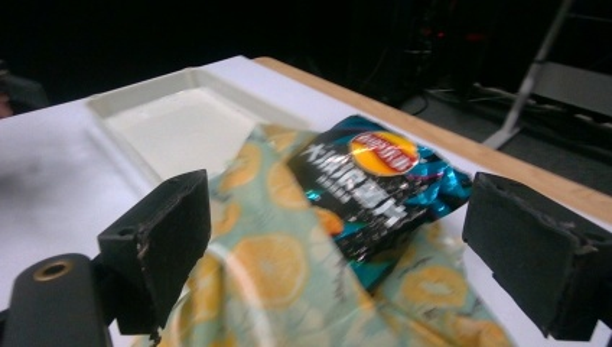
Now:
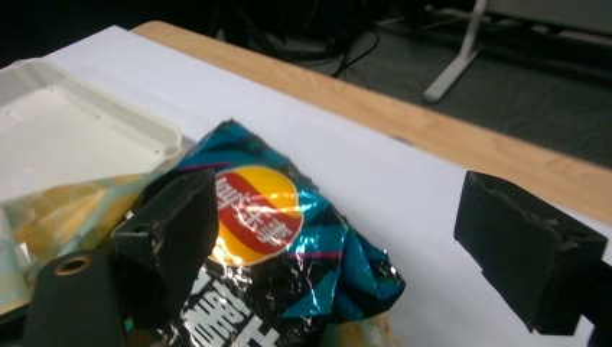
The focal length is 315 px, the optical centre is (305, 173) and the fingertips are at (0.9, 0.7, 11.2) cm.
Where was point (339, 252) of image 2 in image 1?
[440, 174]
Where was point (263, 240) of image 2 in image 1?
[394, 165]
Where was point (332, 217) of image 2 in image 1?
[436, 158]
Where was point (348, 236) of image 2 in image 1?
[446, 168]
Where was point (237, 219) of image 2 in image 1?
[379, 153]
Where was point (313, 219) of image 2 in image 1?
[425, 158]
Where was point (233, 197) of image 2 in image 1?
[376, 143]
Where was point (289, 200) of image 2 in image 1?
[411, 147]
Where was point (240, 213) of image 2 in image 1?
[381, 150]
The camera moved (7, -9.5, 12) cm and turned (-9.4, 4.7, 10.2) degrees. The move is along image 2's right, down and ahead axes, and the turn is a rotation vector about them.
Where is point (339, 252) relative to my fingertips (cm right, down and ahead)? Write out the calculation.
Same point in image 1: (440, 174)
Lens distortion: small
Corrected for the turn = (440, 174) rotated by (9.4, -4.7, -10.2) degrees = (406, 101)
Shift in y = 101 - 252 = -151 px
Pixels from centre = 101 - 173 = -72 px
Depth = (focal length * move down - pixels from centre * move ahead) / shift = (315 * (-9.5) - (-72) * 12) / (-151) = (-2992.5 - (-864)) / (-151) = -2128.5 / (-151) = 14.1 cm
Right of the camera = (x - centre x) * depth / focal length = (339 - 305) * 14.1 / 315 = 1.5 cm
Down from the camera = (y - centre y) * depth / focal length = (252 - 173) * 14.1 / 315 = 3.5 cm
From the fingertips = (right, down, depth) - fingertips = (1.5, 3.5, 14.1) - (0.9, 0.7, 11.2) = (0.6, 2.8, 2.9) cm
If I closed now, would that point be between the fingertips? no
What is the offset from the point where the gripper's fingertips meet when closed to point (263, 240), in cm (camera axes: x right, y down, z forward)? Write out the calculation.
Same point in image 1: (394, 165)
Lens distortion: small
Corrected for the turn = (394, 165) rotated by (9.4, -4.7, -10.2) degrees = (361, 100)
Shift in y = 100 - 240 = -140 px
Pixels from centre = 100 - 173 = -73 px
Depth = (focal length * move down - pixels from centre * move ahead) / shift = (315 * (-9.5) - (-73) * 12) / (-140) = (-2992.5 - (-876)) / (-140) = -2116.5 / (-140) = 15.1 cm
Right of the camera = (x - centre x) * depth / focal length = (263 - 305) * 15.1 / 315 = -2.0 cm
Down from the camera = (y - centre y) * depth / focal length = (240 - 173) * 15.1 / 315 = 3.2 cm
From the fingertips = (right, down, depth) - fingertips = (-2.0, 3.2, 15.1) - (0.9, 0.7, 11.2) = (-2.9, 2.5, 3.9) cm
If I closed now, would that point be between the fingertips? no
